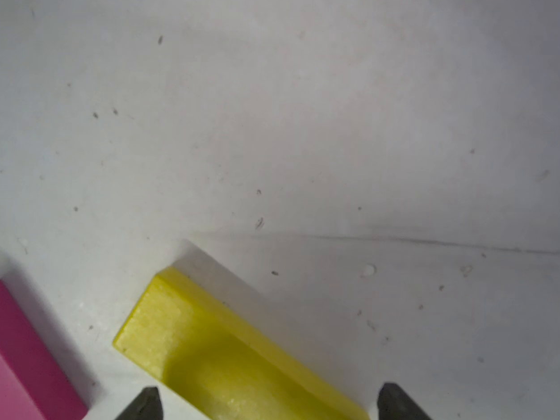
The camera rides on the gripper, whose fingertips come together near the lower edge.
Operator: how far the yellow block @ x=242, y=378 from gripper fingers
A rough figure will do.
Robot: 1 centimetre
